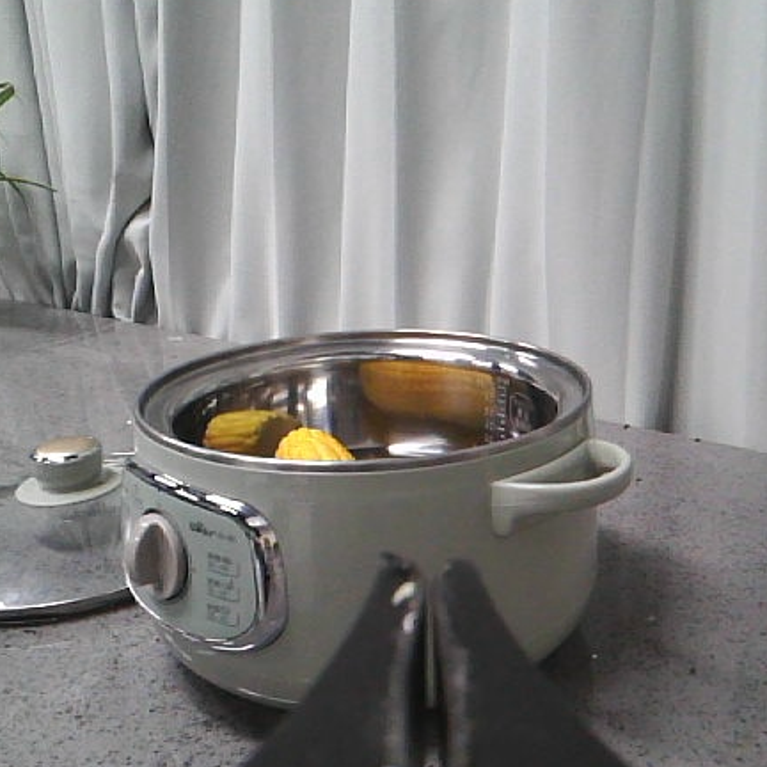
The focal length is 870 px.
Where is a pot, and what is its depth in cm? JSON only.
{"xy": [480, 466], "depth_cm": 35.2}
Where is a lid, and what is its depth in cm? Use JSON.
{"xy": [2, 553], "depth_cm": 55.9}
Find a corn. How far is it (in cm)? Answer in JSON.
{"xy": [247, 430], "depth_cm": 51.2}
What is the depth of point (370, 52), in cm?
85.3
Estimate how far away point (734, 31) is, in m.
0.660
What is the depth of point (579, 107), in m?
0.731
